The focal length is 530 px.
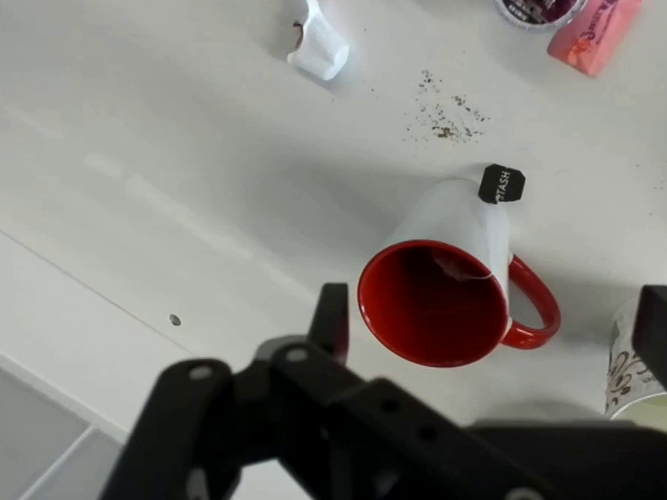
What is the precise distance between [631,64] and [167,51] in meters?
0.316

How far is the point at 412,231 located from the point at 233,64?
0.190 m

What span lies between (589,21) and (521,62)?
0.043m

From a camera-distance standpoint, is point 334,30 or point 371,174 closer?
point 334,30

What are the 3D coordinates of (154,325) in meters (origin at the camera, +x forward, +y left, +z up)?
(0.569, 0.181, -0.078)

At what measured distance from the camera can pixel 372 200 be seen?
404 millimetres

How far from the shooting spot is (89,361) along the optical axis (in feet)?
1.718

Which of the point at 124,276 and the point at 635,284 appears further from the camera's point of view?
the point at 124,276

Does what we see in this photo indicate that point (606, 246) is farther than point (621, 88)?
Yes

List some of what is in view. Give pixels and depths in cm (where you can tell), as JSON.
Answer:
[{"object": "dark STASH tag", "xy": [501, 183], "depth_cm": 35.5}, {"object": "mug", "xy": [421, 317], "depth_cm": 34.2}, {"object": "pale tea bag", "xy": [456, 267]}]

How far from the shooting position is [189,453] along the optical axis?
8.9 cm

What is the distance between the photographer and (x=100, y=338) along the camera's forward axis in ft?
1.789

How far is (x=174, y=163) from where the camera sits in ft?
1.495

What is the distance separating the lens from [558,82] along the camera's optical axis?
0.315m

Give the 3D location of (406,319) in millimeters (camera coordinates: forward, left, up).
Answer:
(338, -47, -44)

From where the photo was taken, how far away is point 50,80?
1.509 feet

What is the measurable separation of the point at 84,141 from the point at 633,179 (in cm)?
43.3

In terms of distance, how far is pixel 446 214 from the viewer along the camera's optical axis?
1.041 ft
